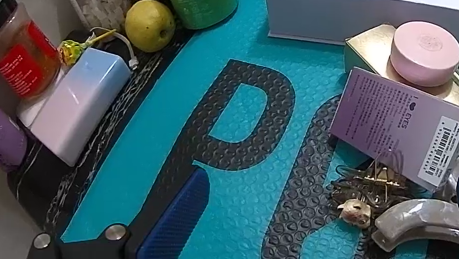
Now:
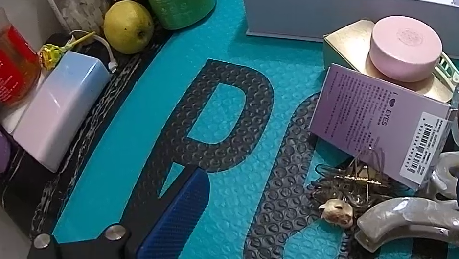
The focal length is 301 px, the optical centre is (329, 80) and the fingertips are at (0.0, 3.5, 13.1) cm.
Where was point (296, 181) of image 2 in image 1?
[315, 181]
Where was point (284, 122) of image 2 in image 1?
[305, 123]
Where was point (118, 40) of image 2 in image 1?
[139, 38]
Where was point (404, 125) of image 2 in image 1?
[424, 128]
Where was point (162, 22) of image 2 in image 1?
[184, 21]
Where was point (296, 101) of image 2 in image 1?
[317, 102]
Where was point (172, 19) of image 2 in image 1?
[193, 19]
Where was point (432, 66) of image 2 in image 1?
[451, 72]
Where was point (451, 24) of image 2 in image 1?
out of view
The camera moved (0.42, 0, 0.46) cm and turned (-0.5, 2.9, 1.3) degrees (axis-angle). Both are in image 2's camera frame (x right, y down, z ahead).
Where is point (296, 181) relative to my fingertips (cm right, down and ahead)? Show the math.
Match in image 1: (315, 181)
Lens distortion: small
With the camera's turn undone = (315, 181) rotated by (0.5, -2.9, -1.3) degrees = (302, 179)
Parallax in x = 302 - 296 = 6 px, too small to triangulate
Depth by eye ≈ 19.4 cm
Right of the camera ≈ -2.2 cm
Down from the camera ≈ 6.8 cm
Offset = (right, down, depth) - fingertips = (-2.2, 6.8, 19.4) - (0.0, 3.5, 13.1) = (-2.2, 3.3, 6.3) cm
Between the fingers? no
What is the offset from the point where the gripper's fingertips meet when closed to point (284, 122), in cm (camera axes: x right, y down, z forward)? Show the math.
Match in image 1: (305, 123)
Lens distortion: small
With the camera's turn undone = (305, 123) rotated by (0.5, -2.9, -1.3) degrees = (291, 121)
Parallax in x = 291 - 284 = 7 px, too small to triangulate
Depth by eye ≈ 22.5 cm
Right of the camera = (x - centre x) * depth / focal length = (284 - 329) * 22.5 / 301 = -3.4 cm
Down from the camera = (y - centre y) * depth / focal length = (122 - 80) * 22.5 / 301 = 3.1 cm
Offset = (right, down, depth) - fingertips = (-3.4, 3.1, 22.5) - (0.0, 3.5, 13.1) = (-3.4, -0.4, 9.4) cm
Between the fingers? no
